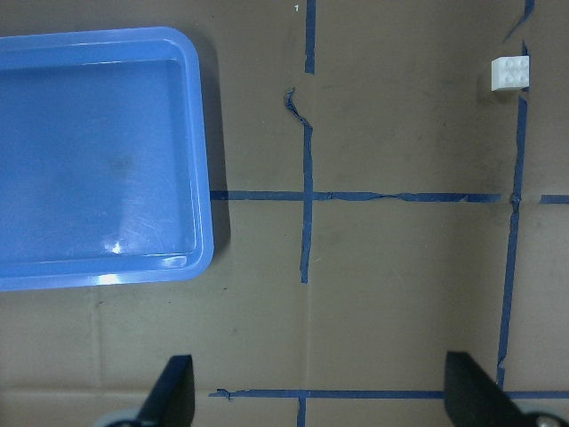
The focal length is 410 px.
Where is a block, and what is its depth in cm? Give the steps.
Pixel: (510, 70)
Edge pixels: (492, 73), (528, 73)
Size in pixels = 528 - 492 = 36 px
Actual size ~ 3.6 cm
Depth = focal length * actual size / size in pixels = 410 * 3.6 / 36 = 41.0 cm
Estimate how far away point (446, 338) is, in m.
0.489
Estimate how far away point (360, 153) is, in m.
0.463
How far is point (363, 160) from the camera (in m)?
0.464
